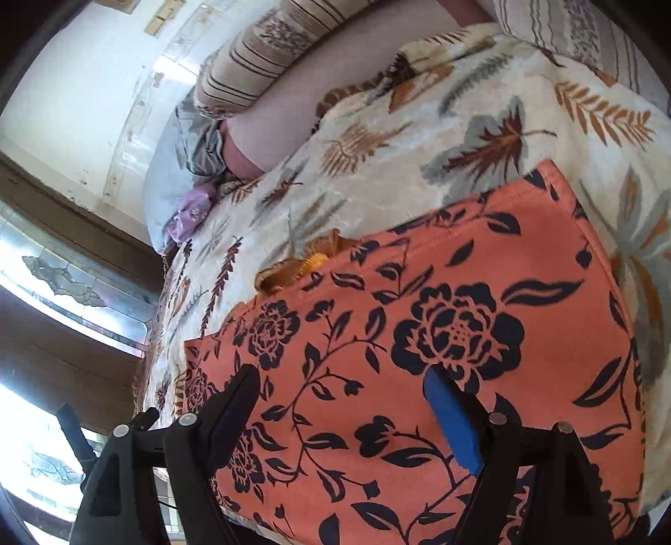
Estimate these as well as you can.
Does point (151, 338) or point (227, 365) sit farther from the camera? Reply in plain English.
Point (151, 338) is the more distant one.
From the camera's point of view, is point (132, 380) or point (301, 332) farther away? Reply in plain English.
Point (132, 380) is the farther one.
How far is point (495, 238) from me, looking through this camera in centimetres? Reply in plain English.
13.6 cm, roughly.
